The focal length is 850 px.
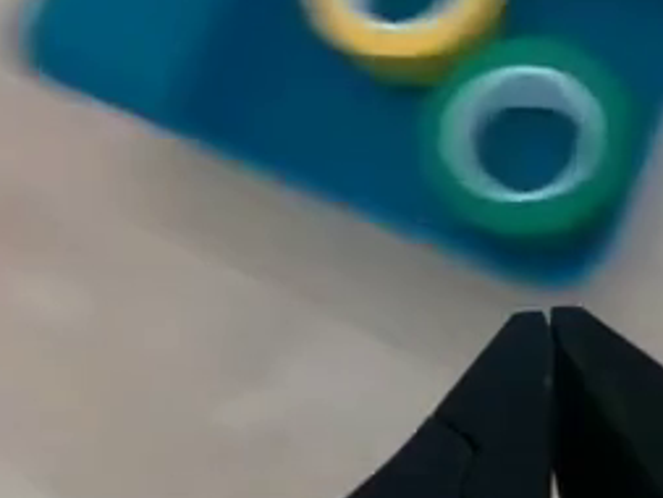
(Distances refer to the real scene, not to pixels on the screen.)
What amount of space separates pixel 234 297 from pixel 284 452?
0.177ft

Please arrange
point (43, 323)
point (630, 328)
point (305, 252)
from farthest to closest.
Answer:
point (43, 323) > point (305, 252) > point (630, 328)

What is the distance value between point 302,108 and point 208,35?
4.9 centimetres

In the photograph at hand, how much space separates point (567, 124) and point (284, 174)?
9.7 cm

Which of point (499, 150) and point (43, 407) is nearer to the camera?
point (499, 150)

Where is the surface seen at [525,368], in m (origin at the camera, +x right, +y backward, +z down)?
(0.020, -0.085, 0.012)

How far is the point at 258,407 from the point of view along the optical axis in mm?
286

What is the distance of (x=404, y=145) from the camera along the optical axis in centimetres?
28.4

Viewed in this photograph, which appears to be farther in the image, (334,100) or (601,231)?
(334,100)

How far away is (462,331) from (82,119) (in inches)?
6.48

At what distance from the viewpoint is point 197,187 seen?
309 mm

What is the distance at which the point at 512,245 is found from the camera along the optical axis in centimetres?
26.3

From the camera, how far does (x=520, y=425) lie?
0.071m

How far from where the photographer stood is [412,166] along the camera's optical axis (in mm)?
281

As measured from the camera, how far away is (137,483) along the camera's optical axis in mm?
294

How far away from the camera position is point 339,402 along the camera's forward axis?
27.8 cm

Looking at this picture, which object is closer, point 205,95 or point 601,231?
point 601,231

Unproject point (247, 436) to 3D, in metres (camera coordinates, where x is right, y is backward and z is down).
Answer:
(-0.026, -0.285, 0.060)

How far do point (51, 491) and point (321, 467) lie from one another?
0.307 feet

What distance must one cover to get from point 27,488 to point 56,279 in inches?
2.78

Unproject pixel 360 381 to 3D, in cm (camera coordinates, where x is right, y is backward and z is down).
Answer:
(1.0, -27.7, 4.2)

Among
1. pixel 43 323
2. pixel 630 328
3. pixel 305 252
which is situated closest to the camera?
pixel 630 328

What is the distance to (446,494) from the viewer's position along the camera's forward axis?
61 mm
